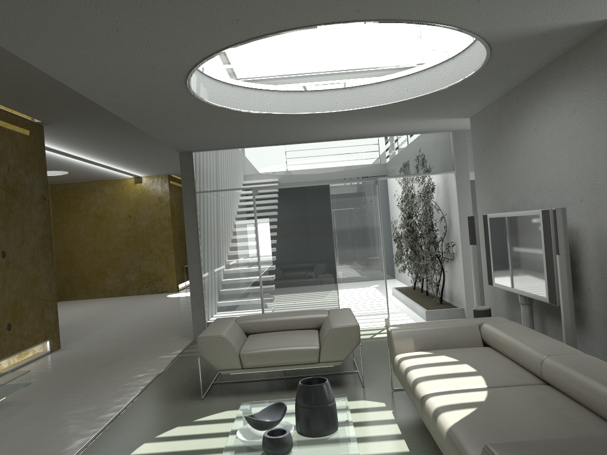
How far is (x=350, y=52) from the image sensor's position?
15.1ft

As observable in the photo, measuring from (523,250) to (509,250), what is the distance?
0.34 m

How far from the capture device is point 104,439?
3959 millimetres

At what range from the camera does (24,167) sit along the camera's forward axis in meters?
7.13

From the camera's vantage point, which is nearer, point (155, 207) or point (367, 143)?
point (367, 143)

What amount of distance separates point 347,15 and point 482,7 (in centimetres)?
81

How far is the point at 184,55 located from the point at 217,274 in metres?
4.35

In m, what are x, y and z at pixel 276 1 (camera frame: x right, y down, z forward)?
(-0.15, -1.22, 2.84)

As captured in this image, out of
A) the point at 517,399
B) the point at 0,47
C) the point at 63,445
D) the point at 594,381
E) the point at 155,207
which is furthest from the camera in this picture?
the point at 155,207

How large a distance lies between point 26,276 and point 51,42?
4.74m

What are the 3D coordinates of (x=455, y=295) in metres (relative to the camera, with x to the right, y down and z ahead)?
(2.31, 1.04, 7.98)

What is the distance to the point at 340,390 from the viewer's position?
4.71m

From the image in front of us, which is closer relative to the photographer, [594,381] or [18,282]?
[594,381]

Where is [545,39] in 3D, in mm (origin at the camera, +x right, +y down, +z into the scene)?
(1768, -1369, 3837)

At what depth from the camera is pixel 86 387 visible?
5468 mm

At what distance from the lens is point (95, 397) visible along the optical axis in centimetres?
508

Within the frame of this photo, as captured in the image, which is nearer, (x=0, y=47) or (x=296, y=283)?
(x=0, y=47)

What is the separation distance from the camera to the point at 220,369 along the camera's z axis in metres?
4.74

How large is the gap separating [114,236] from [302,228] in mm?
8934

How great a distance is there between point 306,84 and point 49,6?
3130 mm

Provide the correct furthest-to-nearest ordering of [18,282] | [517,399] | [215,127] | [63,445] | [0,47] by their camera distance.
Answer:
[18,282] → [215,127] → [0,47] → [63,445] → [517,399]

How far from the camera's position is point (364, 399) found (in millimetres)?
4401

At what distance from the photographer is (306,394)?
320cm
